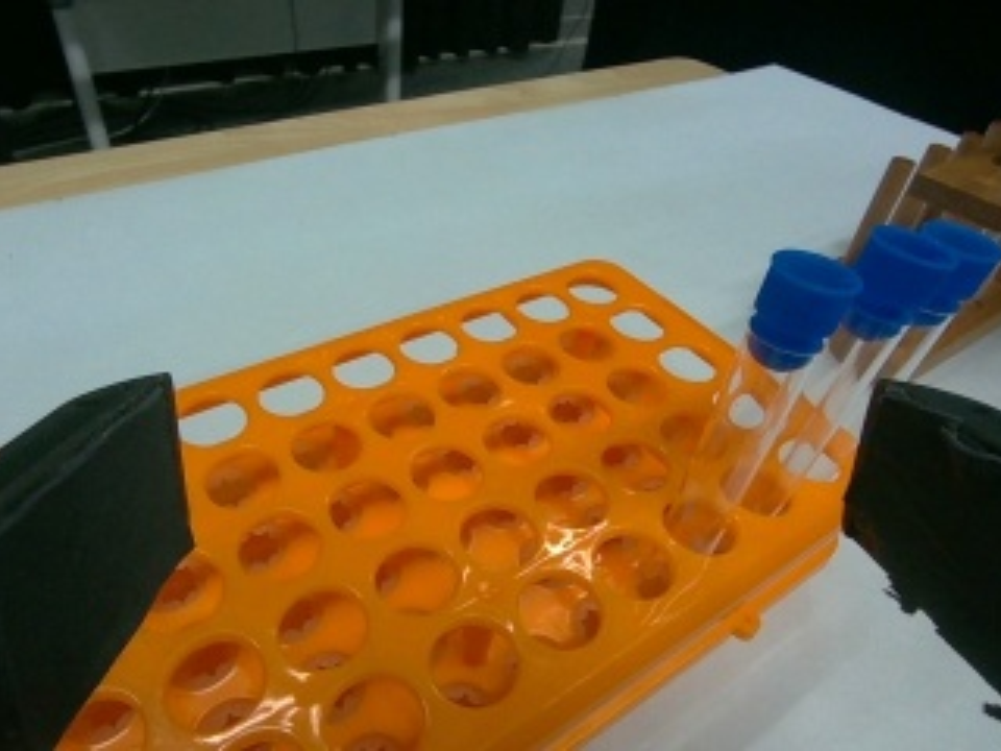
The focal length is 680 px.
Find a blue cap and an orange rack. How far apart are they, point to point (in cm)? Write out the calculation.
Blue cap: pixel (811, 286), depth ≈ 12.1 cm
Orange rack: pixel (439, 592), depth ≈ 15.1 cm
Difference across the image ≈ 9.3 cm
Depth difference = 15.1 - 12.1 = 3.0 cm
Total distance = √(difference across the image² + depth difference²) = √(9.3² + 3.0²) = 9.8 cm
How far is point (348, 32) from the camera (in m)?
1.744
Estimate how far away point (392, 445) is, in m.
0.178
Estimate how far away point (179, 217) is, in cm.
34.6
